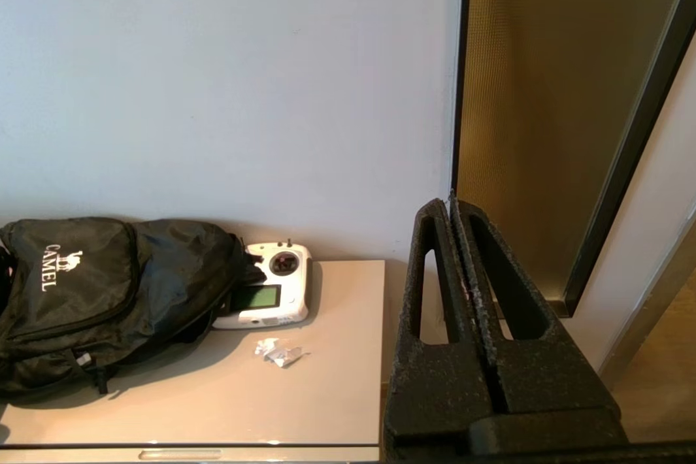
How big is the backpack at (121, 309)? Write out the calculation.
Actual span ≈ 35.1 cm
Edges: (5, 309), (216, 309)
Span in pixels = 216 - 5 = 211 px
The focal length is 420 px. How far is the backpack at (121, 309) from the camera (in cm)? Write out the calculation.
Depth = focal length × actual span / span in pixels = 420 × 35.1 / 211 = 69.9 cm
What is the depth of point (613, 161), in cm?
70.6
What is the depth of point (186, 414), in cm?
63.6
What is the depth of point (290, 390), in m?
0.652
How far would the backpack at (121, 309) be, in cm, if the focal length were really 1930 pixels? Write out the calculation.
Depth = focal length × actual span / span in pixels = 1930 × 35.1 / 211 = 321.1 cm
